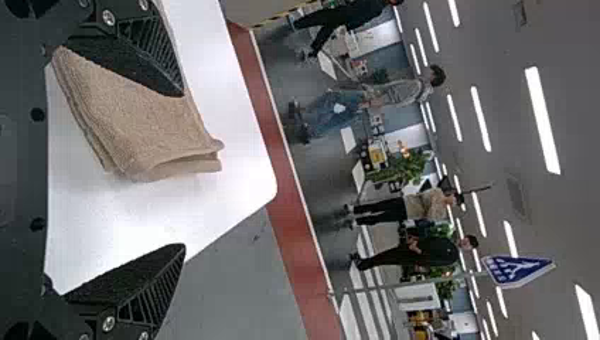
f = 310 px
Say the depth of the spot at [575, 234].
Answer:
About 360.2 cm.
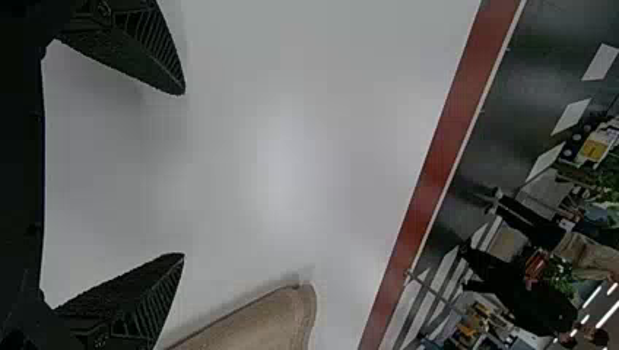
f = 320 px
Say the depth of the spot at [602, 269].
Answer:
About 394.2 cm.
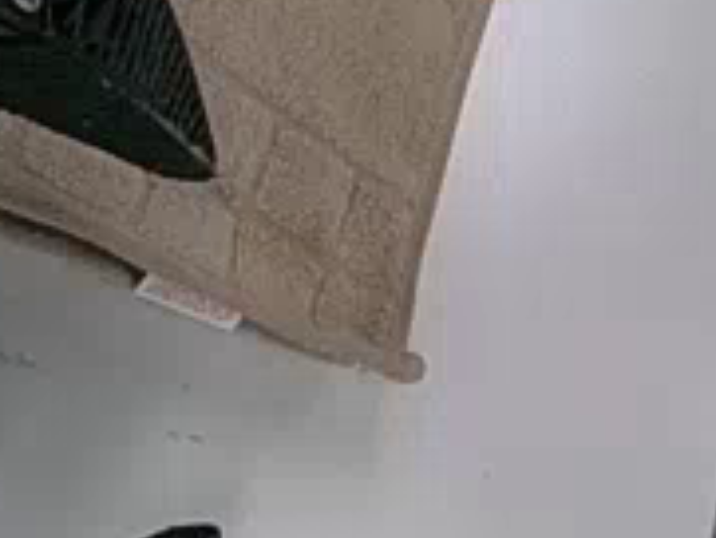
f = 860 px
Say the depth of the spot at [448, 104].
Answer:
About 30.2 cm.
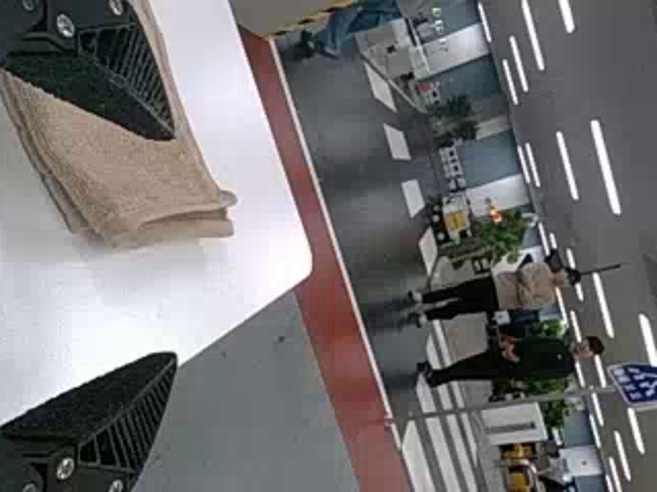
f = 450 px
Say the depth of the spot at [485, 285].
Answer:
About 501.9 cm.
